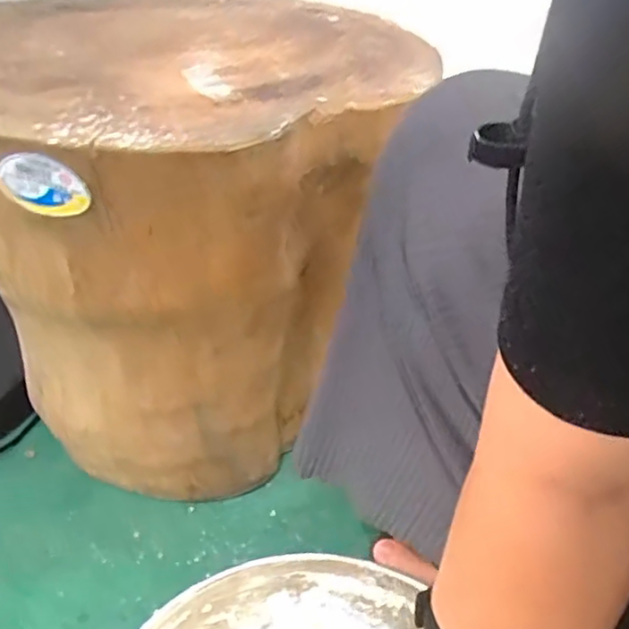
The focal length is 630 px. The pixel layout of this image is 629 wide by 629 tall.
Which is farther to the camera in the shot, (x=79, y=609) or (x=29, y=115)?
(x=79, y=609)

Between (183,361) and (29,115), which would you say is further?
(183,361)

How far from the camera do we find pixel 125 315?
478 mm

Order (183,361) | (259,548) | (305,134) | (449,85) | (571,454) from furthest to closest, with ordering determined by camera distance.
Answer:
(259,548) > (183,361) > (305,134) > (449,85) > (571,454)

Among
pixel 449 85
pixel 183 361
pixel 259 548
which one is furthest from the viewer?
pixel 259 548

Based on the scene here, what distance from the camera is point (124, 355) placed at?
1.668 ft

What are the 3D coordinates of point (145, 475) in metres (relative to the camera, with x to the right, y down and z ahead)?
(-0.161, 0.153, 0.592)

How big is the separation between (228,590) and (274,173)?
31.3 cm

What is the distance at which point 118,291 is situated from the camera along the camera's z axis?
0.461 meters

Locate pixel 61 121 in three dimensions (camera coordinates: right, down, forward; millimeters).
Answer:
(-162, -123, 416)

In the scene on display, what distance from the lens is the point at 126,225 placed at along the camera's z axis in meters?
0.422

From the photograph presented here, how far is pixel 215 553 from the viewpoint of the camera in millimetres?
577

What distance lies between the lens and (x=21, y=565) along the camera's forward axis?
56.3 cm

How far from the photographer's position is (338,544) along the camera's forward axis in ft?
1.955

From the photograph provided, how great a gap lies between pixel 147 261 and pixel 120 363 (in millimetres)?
112

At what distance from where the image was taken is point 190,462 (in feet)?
1.922

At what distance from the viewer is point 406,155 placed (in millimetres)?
376

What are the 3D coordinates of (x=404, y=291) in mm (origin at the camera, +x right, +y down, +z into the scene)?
(57, -14, 403)

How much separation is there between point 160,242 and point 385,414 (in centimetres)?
21.1

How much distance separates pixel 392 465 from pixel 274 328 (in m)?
0.150

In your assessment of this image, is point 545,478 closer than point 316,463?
Yes

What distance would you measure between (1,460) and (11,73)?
0.378m

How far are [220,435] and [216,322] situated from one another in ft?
0.447
